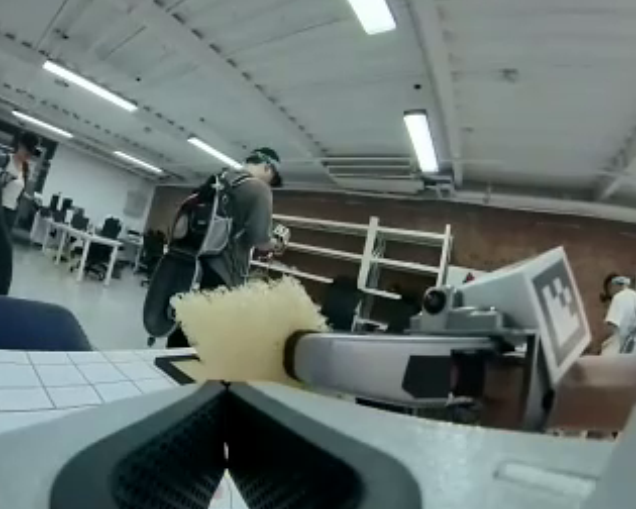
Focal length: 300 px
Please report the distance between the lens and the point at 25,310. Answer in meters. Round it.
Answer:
0.4 metres
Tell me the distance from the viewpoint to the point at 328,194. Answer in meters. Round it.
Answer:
4.8 metres
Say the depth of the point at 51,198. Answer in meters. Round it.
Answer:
3.4 metres
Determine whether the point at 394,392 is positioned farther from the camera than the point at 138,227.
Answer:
nope
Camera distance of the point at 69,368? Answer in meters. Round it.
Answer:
0.3 metres
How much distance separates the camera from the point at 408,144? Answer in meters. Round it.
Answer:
3.8 metres
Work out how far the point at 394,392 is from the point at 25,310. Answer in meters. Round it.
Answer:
0.6 metres
